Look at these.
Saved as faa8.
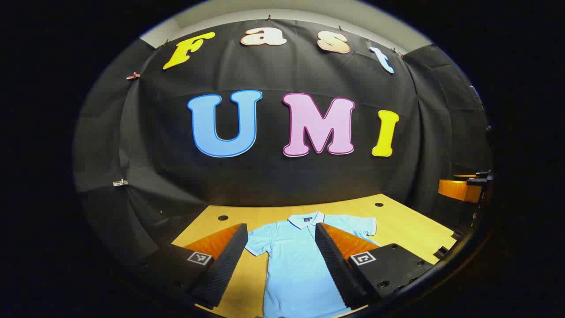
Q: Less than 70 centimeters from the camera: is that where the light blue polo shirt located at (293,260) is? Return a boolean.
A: True
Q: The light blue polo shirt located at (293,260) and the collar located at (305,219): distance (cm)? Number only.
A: 28.5
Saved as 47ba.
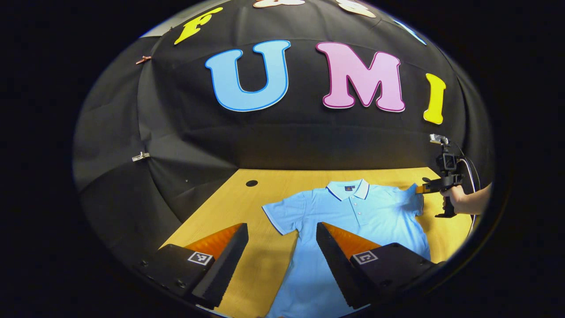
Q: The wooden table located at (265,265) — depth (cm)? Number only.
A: 23.4
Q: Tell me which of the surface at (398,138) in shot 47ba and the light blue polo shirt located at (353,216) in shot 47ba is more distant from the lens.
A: surface at (398,138) in shot 47ba
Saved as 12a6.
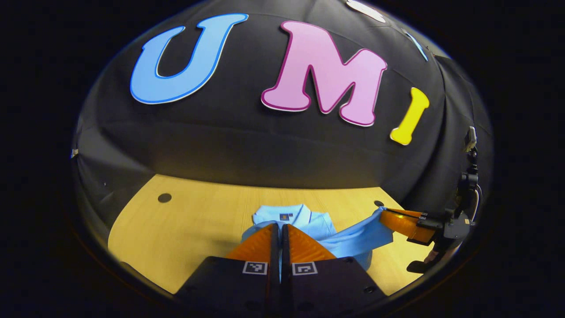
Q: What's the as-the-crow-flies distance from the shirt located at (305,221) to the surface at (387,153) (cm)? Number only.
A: 43.2
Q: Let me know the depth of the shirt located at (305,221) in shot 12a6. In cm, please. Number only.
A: 39.1
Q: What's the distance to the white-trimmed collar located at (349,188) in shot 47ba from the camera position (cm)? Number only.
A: 49.9
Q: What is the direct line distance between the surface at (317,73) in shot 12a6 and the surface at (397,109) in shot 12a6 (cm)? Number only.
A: 33.6
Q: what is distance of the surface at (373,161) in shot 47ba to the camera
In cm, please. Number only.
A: 55.0
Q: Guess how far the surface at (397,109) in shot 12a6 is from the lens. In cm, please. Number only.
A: 35.4
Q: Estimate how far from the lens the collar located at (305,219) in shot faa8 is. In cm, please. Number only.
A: 60.7
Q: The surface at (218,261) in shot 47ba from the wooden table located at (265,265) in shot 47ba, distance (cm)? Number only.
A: 24.8
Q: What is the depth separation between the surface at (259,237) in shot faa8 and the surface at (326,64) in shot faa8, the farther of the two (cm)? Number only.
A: 7.1
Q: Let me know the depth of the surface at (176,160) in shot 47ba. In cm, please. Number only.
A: 54.6
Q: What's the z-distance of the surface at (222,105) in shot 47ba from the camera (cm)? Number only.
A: 47.8
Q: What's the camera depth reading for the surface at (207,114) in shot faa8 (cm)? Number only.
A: 52.3
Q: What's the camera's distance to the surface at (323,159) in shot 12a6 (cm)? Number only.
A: 43.5
